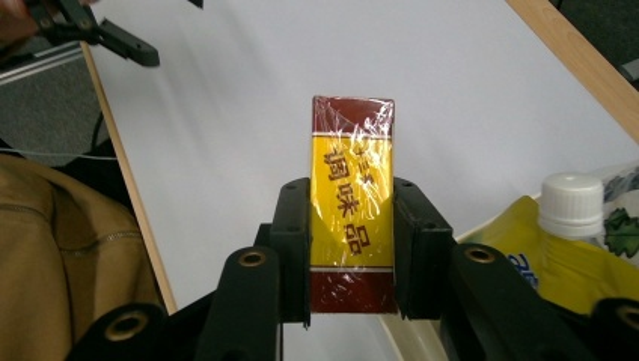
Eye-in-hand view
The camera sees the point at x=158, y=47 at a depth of 40 cm.
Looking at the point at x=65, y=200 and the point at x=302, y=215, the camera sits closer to the point at x=302, y=215.
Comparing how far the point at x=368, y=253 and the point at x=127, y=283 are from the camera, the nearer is the point at x=368, y=253.
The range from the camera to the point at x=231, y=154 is 36 cm.
